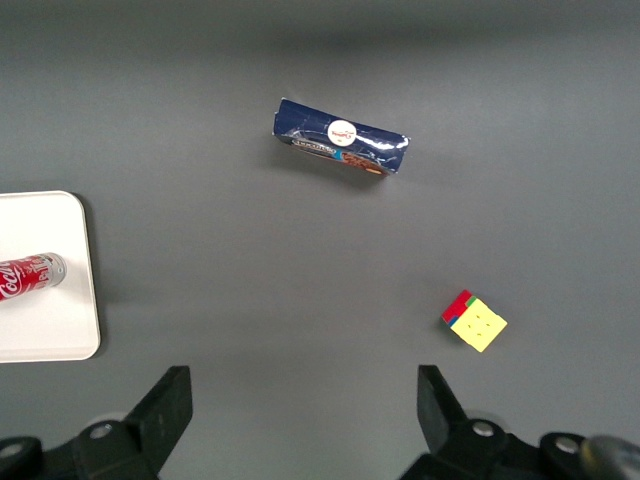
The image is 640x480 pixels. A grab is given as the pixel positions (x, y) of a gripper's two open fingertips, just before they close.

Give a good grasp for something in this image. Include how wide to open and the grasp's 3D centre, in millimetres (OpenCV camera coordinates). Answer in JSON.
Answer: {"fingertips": [[452, 335], [489, 301]], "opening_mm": 72, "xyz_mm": [212, 114, 560]}

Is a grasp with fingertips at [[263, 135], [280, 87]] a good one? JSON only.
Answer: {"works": false, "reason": "slips"}

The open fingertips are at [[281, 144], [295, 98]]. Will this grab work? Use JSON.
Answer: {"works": false, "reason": "off_balance"}

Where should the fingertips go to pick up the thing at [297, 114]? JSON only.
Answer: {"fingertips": [[333, 159], [347, 114]]}

